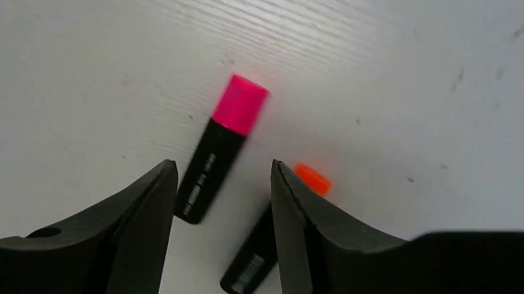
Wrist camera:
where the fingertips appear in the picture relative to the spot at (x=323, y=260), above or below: Above
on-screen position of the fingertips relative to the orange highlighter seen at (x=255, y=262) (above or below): Above
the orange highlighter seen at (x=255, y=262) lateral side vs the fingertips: Right
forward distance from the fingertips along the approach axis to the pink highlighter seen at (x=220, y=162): 4.9 centimetres
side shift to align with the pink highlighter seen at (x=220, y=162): 0.6 centimetres to the left
